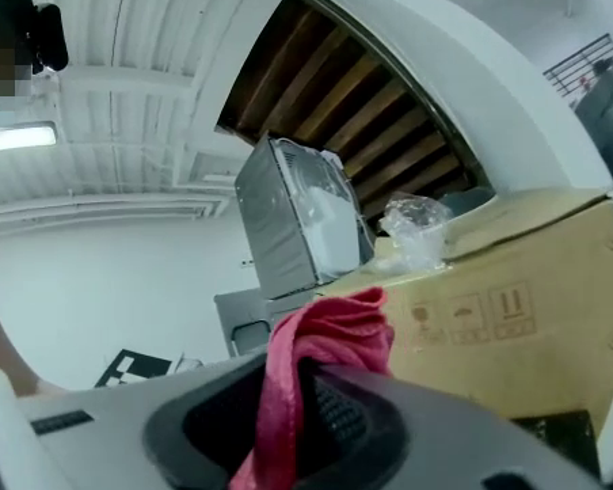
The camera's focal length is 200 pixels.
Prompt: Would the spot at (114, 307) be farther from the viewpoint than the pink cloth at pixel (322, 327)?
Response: Yes.

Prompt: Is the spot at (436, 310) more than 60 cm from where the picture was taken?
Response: No.

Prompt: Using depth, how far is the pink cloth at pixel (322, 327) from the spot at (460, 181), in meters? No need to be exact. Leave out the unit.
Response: 2.36

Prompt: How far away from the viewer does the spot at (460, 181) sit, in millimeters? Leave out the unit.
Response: 1770

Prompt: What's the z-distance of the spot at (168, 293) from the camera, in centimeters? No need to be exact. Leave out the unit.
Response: 194

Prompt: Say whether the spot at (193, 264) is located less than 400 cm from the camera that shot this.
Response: Yes.

